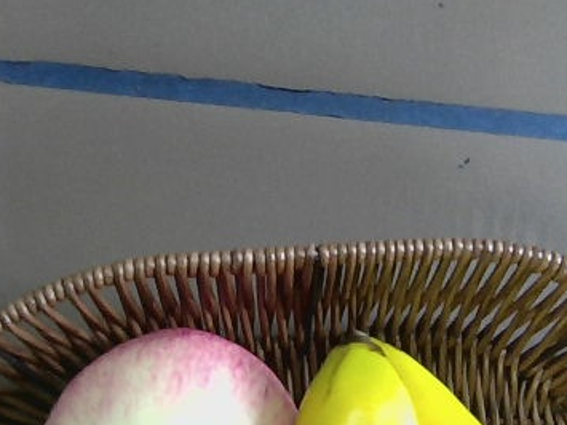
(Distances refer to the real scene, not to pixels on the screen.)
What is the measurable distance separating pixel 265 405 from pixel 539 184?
0.479 ft

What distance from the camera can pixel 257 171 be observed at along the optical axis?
0.28 m

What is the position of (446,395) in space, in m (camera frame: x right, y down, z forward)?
(0.047, 0.053, 0.215)

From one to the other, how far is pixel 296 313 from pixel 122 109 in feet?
0.33

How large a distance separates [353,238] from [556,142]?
0.289ft

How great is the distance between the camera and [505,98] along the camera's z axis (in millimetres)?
290

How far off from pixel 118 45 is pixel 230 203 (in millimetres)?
73

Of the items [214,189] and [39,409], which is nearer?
[39,409]

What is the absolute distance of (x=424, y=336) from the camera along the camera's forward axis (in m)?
0.27

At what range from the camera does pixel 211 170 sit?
27.9 cm

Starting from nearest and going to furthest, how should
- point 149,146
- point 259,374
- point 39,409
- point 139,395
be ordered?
point 139,395
point 259,374
point 39,409
point 149,146

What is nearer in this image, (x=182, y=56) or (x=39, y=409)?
(x=39, y=409)

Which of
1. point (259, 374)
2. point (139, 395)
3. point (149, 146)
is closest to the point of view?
point (139, 395)

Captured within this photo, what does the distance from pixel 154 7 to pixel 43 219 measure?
9.0 centimetres

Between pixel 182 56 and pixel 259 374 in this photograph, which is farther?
pixel 182 56

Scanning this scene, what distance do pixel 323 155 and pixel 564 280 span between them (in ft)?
0.32

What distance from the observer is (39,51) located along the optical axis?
0.28 meters

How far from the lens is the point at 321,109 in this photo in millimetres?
283

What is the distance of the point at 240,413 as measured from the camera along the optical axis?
202 mm

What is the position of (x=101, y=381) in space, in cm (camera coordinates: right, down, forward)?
(-5.1, 4.8, 20.7)

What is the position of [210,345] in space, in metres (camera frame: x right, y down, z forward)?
(-0.022, 0.040, 0.221)

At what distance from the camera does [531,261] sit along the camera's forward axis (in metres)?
0.24

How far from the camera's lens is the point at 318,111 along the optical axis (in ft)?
0.93
